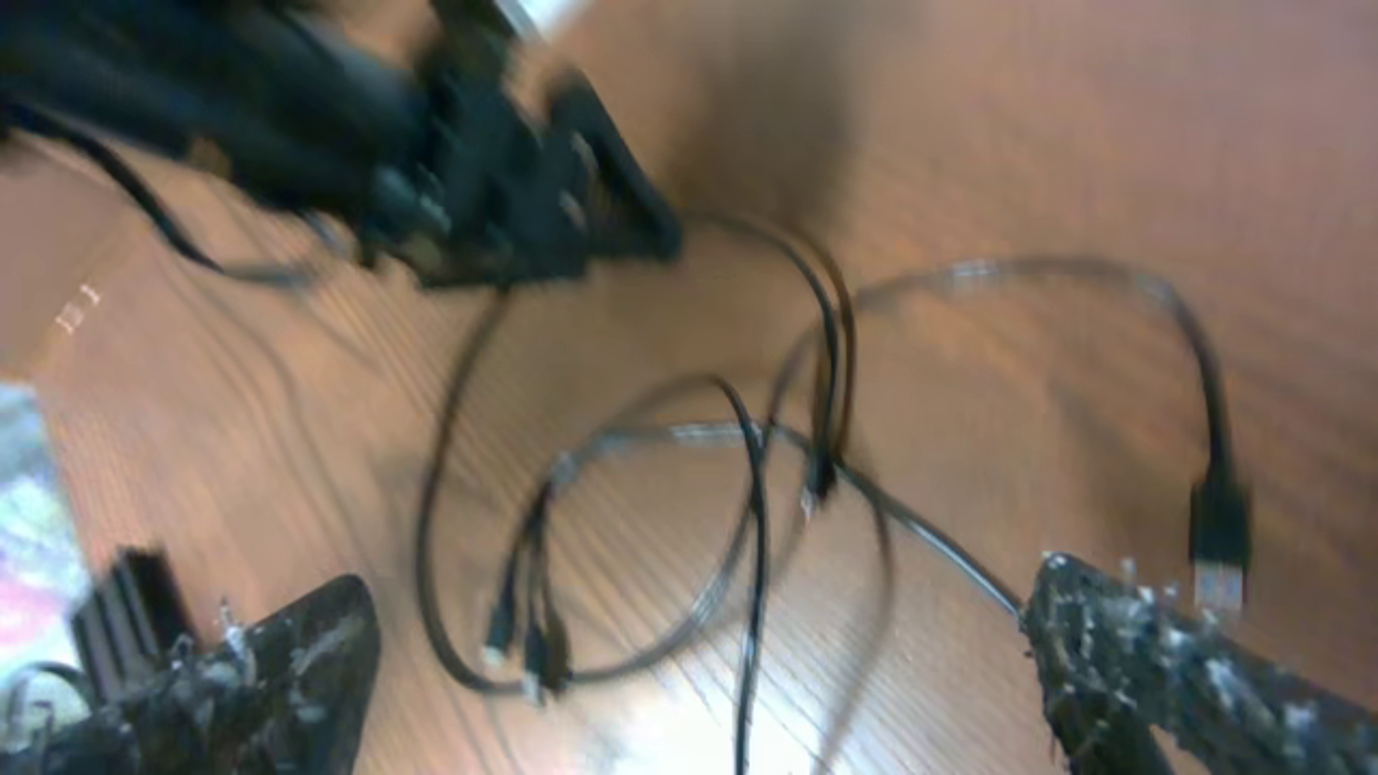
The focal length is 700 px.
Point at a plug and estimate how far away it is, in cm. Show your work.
Position in the image: (1221, 545)
Opposite edges: (1219, 463), (1219, 610)
Apparent span = 610 - 463 = 147 px
Physical span ≈ 4.8 cm
Distance from the camera = focal length · physical span / apparent span = 700 · 4.8 / 147 = 22.9 cm
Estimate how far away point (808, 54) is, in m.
0.385
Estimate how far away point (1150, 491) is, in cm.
24.2
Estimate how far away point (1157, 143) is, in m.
0.285
